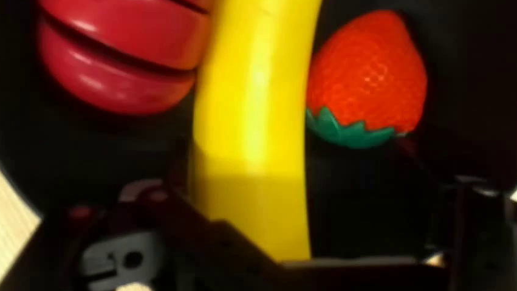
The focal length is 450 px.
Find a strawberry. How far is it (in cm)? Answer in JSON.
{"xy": [369, 76], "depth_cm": 15.9}
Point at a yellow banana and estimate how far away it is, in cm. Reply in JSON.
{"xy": [255, 73], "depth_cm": 13.5}
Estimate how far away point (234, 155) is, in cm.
13.6
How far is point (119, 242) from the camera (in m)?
0.103
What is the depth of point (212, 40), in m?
0.138
